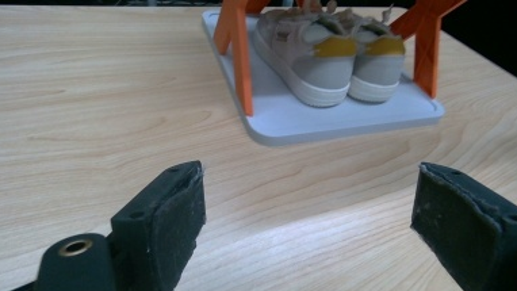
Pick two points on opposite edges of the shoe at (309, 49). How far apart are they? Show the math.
Physical span ≈ 8.0 cm
Endpoints: (280, 76), (338, 24)
Apparent span = √((338 - 280)² + (76 - 24)²) = 78 px
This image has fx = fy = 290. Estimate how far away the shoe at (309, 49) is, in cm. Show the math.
Depth = focal length × physical span / apparent span = 290 × 8.0 / 78 = 29.7 cm
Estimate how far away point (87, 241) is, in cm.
6.3
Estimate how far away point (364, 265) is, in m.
0.207
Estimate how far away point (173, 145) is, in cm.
24.7
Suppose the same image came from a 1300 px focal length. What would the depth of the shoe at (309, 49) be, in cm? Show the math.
Depth = focal length × physical span / apparent span = 1300 × 8.0 / 78 = 133.3 cm
